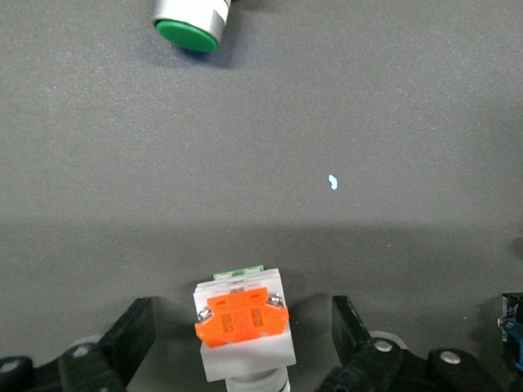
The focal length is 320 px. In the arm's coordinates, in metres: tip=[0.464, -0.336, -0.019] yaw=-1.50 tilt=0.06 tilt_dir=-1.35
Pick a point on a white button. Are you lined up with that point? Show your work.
White button: pixel (243, 322)
Spot straight below the gripper: (244, 319)
Offset right in the picture ≈ 0.000 m
Offset up in the picture ≈ 0.017 m
Picture right, in the arm's axes = (cos(yaw), sin(yaw)) = (cos(-1.50), sin(-1.50)) = (0.071, -0.997)
Picture up, in the arm's axes = (-sin(yaw), cos(yaw)) = (0.997, 0.071)
Move = offset right * picture right + offset up * picture up = 0.000 * (0.071, -0.997) + 0.017 * (0.997, 0.071) = (0.017, 0.001) m
New position = tip + move = (0.464, -0.336) + (0.017, 0.001) = (0.481, -0.335) m
Length of the move = sqrt(0.017^2 + 0.001^2) = 0.017 m
Lined up (within 0.02 m)? 0.017 < 0.02, so yes
